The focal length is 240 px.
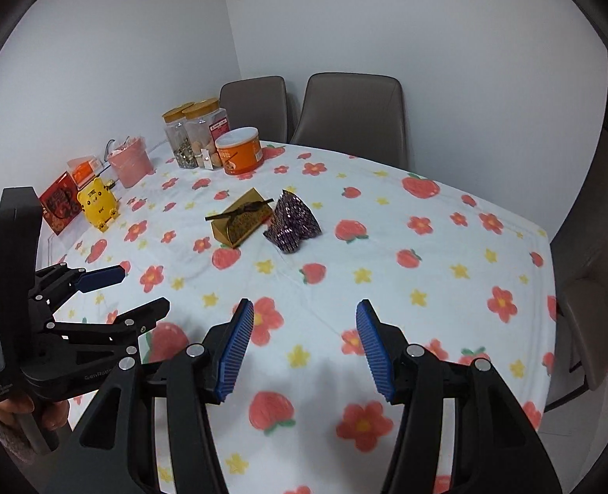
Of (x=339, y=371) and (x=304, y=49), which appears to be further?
(x=304, y=49)

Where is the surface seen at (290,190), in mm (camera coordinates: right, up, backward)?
(-25, 110, -456)

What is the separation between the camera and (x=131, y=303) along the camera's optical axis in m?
0.317

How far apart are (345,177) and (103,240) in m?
0.604

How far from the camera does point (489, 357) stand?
0.660 feet

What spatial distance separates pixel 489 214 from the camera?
1.155 feet

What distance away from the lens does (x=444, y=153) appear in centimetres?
80.8

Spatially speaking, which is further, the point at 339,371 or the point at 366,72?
the point at 366,72

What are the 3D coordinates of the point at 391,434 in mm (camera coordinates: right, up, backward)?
(88, -189, -175)

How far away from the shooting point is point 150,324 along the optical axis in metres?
0.142

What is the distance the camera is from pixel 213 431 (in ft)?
0.631

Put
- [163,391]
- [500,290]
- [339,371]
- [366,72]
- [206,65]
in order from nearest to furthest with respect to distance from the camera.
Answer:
[163,391], [339,371], [500,290], [366,72], [206,65]

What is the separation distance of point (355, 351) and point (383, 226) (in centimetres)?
20.3

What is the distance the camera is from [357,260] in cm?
32.7

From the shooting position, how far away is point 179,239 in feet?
1.323

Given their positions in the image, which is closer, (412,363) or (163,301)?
(412,363)

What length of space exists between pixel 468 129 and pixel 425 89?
22.2 cm

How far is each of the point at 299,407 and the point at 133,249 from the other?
1.409ft

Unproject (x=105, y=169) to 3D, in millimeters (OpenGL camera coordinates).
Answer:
(-757, 294, -644)

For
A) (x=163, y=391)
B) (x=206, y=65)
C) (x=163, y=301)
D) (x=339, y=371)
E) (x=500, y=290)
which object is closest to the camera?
(x=163, y=391)

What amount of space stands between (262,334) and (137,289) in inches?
9.72

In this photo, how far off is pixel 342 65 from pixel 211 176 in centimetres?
73.6

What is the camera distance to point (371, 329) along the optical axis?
0.097 metres
